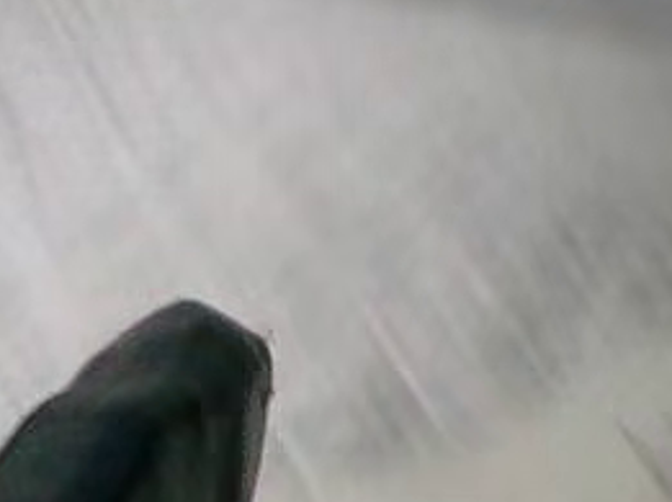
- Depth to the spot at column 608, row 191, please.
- Close to 85.0 centimetres.
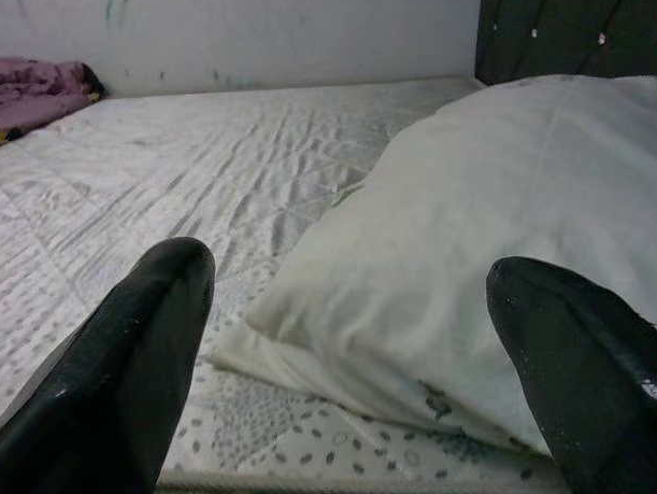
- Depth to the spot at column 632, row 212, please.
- Close to 25.4 centimetres.
